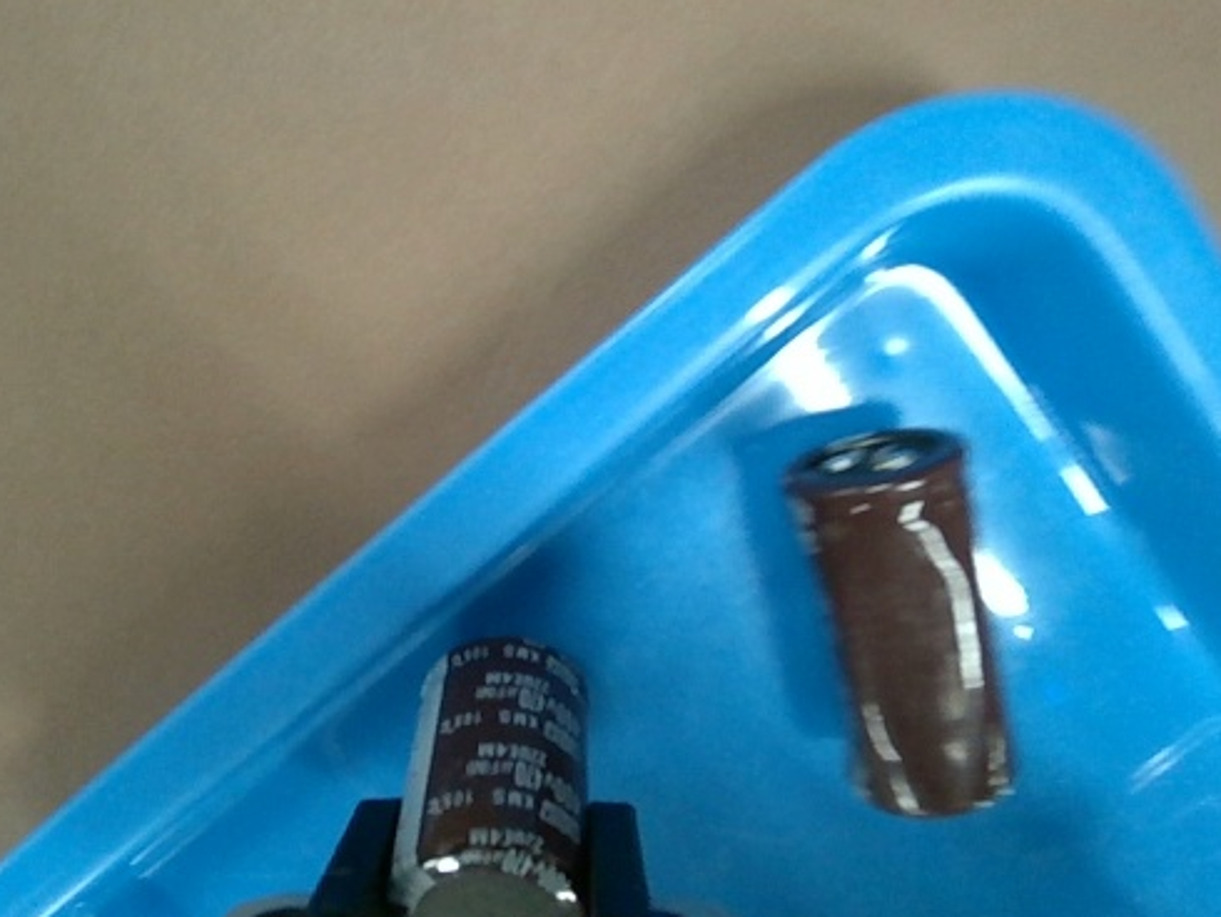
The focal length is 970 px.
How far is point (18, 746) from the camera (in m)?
0.191
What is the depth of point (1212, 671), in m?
0.186
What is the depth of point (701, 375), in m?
0.139
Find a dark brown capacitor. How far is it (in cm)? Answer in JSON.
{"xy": [497, 806], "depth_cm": 13.8}
